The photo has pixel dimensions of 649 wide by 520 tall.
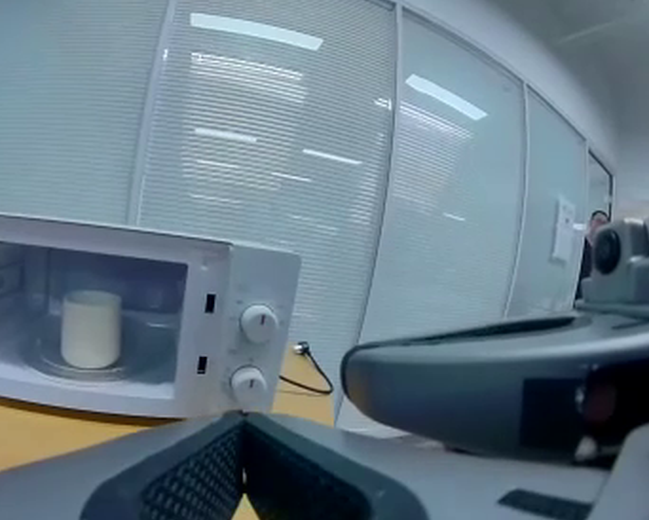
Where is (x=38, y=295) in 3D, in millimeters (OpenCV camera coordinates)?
(-543, 68, 374)

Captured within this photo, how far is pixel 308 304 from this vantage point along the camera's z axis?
4.275 ft

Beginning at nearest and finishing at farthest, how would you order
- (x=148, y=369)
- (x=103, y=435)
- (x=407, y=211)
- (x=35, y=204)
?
(x=103, y=435) → (x=148, y=369) → (x=35, y=204) → (x=407, y=211)

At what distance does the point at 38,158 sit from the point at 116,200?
0.410 metres

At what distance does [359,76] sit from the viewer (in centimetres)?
129.7

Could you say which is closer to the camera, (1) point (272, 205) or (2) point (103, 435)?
(2) point (103, 435)

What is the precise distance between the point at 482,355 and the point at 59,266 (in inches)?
25.55

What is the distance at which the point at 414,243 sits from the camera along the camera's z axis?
1502 mm

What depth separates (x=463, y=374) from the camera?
3.31 inches

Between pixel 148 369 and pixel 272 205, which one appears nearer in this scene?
pixel 148 369

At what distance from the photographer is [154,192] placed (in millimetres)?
983

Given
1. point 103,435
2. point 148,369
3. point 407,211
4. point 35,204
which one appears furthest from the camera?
point 407,211

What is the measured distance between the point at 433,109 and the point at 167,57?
1344mm

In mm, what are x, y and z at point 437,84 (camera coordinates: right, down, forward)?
(670, -962, 1495)

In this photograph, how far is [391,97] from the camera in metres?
1.378

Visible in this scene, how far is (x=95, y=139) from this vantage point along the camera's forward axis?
85.9 cm

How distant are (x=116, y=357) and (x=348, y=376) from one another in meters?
0.378

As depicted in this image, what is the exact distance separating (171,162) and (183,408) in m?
1.001

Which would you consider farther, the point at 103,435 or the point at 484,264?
the point at 484,264

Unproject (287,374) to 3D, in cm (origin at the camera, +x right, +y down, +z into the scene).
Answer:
(-7.0, 24.1, 57.3)

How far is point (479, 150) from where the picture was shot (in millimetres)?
1658

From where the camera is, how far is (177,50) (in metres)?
0.949

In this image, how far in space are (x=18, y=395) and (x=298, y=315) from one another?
1.117 m
